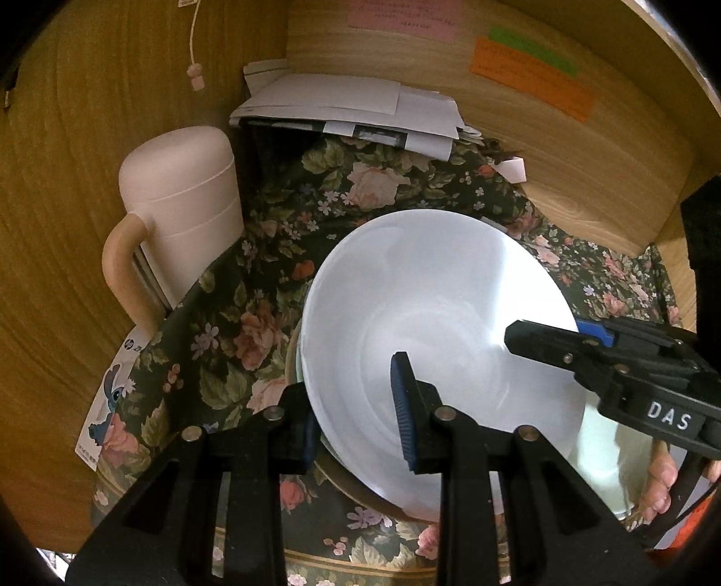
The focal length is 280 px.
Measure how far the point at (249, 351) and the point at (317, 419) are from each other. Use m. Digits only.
0.147
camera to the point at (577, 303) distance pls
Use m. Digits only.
0.272
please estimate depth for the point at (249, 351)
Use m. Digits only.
0.205
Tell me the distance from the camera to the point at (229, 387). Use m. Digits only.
0.183
